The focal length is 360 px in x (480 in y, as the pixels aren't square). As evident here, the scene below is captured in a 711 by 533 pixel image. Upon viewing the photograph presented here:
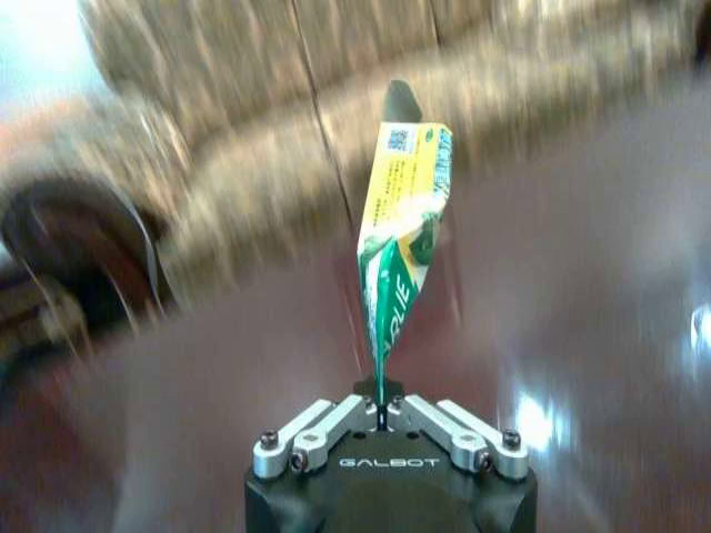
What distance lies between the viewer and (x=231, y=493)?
41.4 centimetres

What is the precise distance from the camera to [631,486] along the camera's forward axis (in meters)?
0.32

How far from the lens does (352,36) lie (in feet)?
4.58

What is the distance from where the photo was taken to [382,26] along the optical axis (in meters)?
1.40

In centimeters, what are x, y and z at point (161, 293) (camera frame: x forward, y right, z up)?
(100.2, -54.5, -4.4)

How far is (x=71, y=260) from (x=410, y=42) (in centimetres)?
126.0

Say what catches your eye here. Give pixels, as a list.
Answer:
- green crumpled wrapper (402, 240)

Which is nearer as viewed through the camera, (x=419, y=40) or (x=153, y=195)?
(x=153, y=195)

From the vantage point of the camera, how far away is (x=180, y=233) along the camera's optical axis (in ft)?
3.32

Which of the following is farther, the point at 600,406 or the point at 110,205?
the point at 110,205

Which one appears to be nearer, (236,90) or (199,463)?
(199,463)

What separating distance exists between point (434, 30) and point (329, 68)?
17.22 inches

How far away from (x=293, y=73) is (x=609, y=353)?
1308mm

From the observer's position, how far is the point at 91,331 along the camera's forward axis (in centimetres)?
102.5

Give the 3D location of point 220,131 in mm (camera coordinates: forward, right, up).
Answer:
(1391, -530, 408)

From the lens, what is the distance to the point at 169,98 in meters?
1.35

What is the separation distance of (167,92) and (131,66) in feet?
0.43

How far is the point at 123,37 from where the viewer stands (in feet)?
4.25
